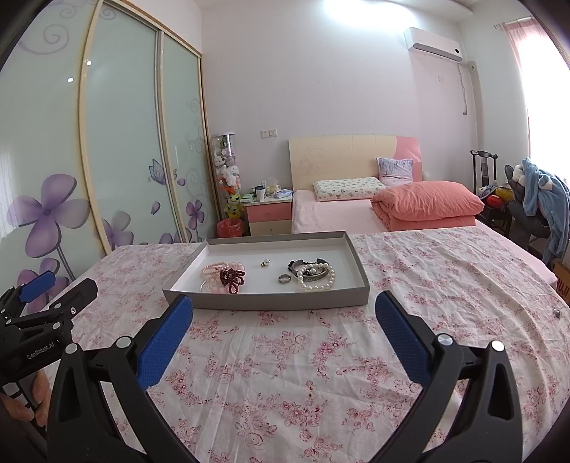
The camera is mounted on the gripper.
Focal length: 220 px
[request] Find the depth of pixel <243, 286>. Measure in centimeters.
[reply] 37.2 cm
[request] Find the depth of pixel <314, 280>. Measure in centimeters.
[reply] 36.7 cm
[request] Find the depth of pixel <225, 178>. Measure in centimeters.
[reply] 216.7 cm
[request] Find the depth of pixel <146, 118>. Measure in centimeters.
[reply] 118.7 cm
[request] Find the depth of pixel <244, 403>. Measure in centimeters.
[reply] 17.1 cm
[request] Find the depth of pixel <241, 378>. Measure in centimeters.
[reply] 20.1 cm
